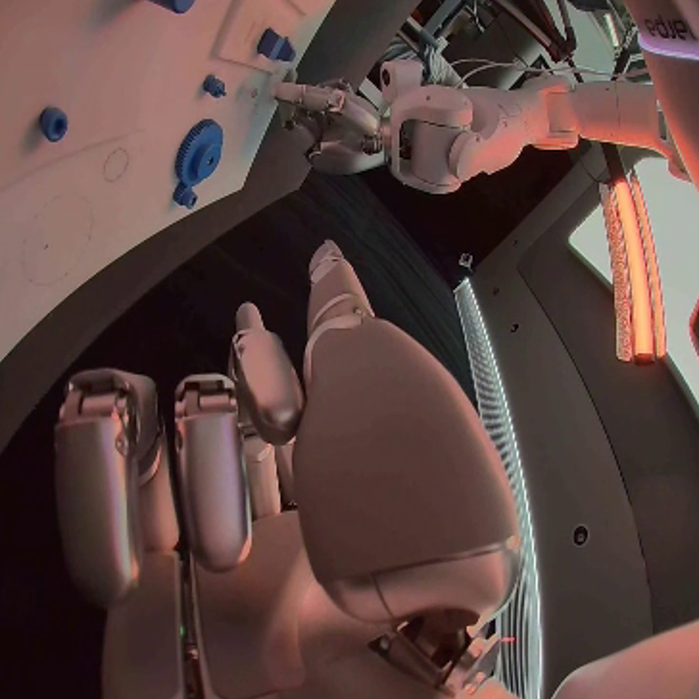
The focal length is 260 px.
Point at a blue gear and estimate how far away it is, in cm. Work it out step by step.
Location: (198, 156)
Opposite edges: (177, 200), (216, 121)
Span in the image = sqrt((216 - 177)**2 + (200 - 121)**2) = 88 px
Real span ~ 7.8 cm
Depth = focal length * real span / span in the image = 260 * 7.8 / 88 = 23.0 cm
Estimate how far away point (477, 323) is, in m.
2.34
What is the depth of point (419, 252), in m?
2.39
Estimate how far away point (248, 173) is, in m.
0.38
